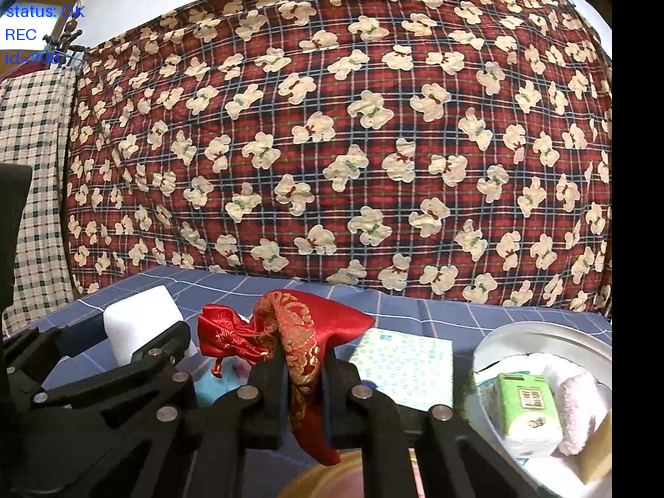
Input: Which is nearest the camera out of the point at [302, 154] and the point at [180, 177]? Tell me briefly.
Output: Pretty sure it's the point at [302, 154].
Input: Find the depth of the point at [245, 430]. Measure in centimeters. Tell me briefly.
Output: Looks like 6.0 cm.
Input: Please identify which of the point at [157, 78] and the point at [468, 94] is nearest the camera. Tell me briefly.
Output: The point at [468, 94] is nearer.
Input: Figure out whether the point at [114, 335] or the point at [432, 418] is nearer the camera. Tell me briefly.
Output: I'd say the point at [432, 418].
